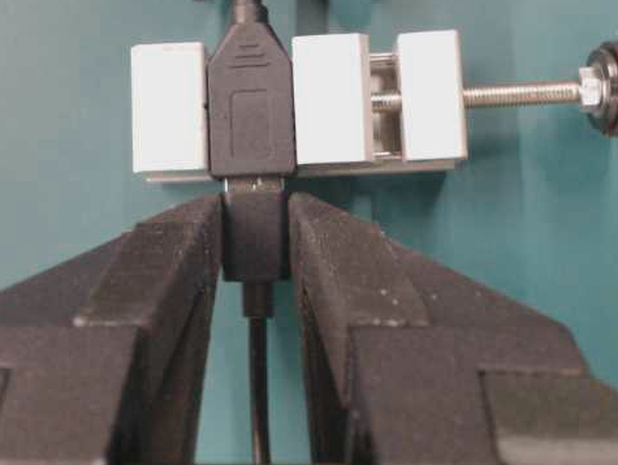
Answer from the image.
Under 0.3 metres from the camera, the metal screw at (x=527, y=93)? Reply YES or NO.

YES.

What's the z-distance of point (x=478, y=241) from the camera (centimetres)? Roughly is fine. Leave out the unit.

19

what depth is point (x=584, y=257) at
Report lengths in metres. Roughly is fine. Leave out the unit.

0.18

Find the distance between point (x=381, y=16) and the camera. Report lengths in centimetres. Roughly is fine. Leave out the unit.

18

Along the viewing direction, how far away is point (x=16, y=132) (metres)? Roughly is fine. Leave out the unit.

0.19

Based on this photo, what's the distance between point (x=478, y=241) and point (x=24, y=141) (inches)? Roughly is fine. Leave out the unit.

4

